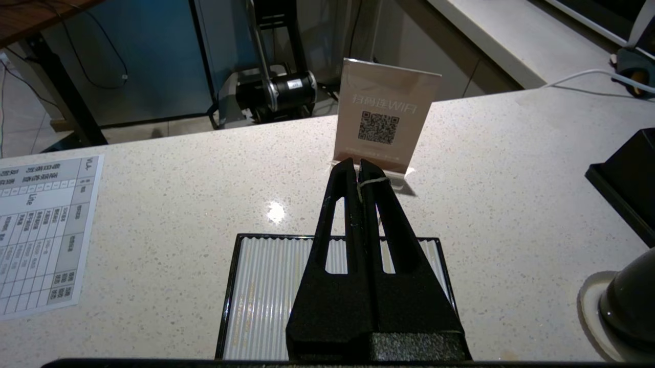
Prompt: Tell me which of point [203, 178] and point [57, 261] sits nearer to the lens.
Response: point [57, 261]

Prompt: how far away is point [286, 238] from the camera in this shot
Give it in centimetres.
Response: roughly 21.4 cm

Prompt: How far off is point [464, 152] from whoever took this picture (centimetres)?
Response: roughly 49.6 cm

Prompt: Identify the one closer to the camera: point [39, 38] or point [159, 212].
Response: point [159, 212]

